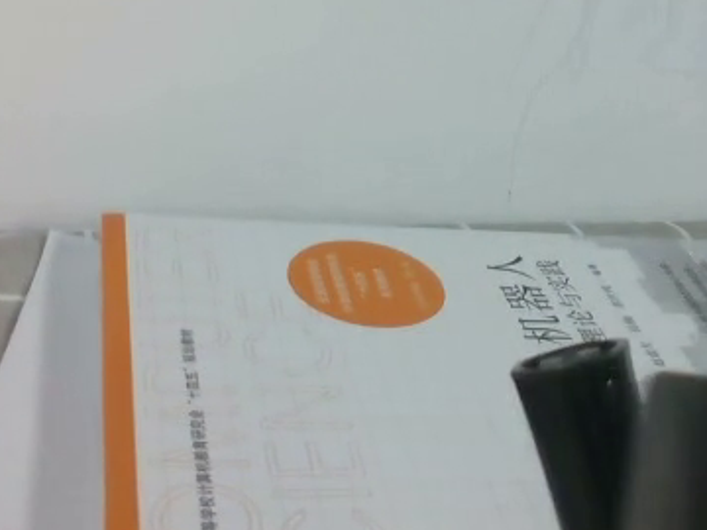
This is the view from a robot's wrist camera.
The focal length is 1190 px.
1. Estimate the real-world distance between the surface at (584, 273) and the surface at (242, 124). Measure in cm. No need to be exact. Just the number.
13
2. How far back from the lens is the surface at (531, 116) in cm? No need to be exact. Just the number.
47
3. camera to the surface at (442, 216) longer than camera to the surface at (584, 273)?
yes
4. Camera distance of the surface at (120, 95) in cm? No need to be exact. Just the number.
42
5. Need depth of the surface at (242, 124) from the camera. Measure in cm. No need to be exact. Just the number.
43
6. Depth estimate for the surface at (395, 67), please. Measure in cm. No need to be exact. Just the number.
44
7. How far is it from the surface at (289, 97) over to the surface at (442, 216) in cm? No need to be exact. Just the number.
9
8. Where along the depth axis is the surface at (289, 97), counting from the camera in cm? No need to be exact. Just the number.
43
